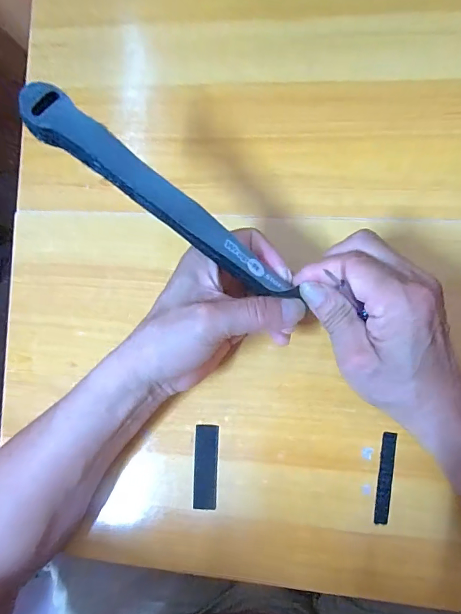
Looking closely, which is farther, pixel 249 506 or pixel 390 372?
pixel 249 506

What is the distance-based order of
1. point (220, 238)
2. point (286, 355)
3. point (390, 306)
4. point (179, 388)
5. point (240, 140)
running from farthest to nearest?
point (240, 140), point (286, 355), point (179, 388), point (220, 238), point (390, 306)

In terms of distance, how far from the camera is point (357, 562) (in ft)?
0.914

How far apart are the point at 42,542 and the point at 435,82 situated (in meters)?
0.474

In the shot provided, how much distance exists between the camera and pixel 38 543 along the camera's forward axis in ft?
0.909

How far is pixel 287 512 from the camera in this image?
11.60 inches

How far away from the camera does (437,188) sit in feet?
1.084

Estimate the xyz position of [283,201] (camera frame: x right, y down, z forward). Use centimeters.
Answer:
(4.4, -8.1, 34.4)

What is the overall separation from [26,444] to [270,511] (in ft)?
0.629

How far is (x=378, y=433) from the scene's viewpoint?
29.2 cm

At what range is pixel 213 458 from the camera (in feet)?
1.026

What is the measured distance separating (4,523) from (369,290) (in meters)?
0.296

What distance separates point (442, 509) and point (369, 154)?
0.940 ft

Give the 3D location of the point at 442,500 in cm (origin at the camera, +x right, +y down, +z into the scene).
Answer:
(16.3, 14.9, 27.3)

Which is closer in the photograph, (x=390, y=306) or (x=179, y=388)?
(x=390, y=306)

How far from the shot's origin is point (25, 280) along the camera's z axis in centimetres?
37.3

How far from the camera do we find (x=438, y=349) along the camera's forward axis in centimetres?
22.5

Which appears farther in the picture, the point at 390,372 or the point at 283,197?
the point at 283,197

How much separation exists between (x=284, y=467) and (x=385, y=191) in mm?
236

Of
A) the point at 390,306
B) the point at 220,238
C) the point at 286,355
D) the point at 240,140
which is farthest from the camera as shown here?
the point at 240,140

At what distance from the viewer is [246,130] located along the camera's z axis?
1.202 feet

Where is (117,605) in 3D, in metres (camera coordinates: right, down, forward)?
(-0.109, 0.287, 0.337)

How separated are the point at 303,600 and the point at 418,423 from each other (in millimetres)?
281
